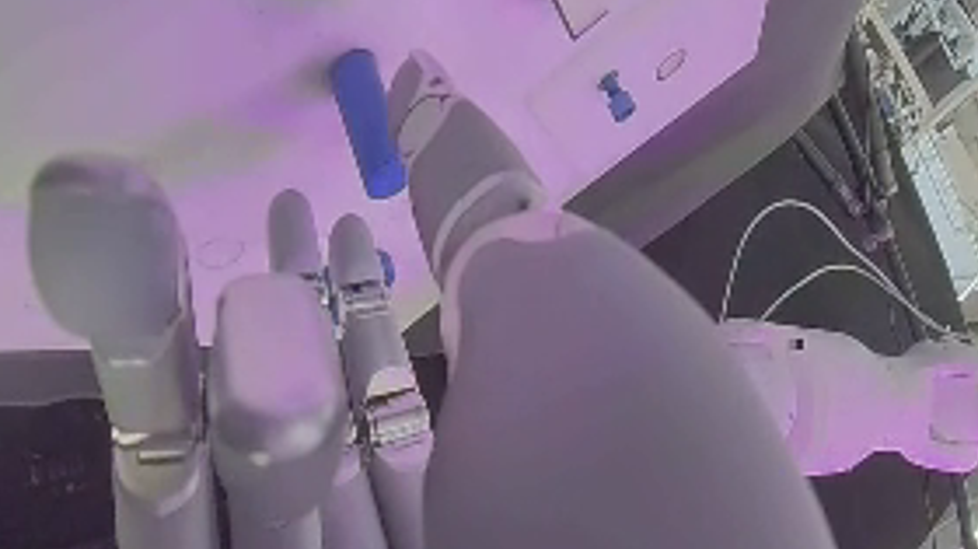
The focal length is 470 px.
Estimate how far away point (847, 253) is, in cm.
64.4
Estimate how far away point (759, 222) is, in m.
0.69
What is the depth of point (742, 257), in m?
0.70
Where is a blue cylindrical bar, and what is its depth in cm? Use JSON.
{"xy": [358, 82], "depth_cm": 14.9}
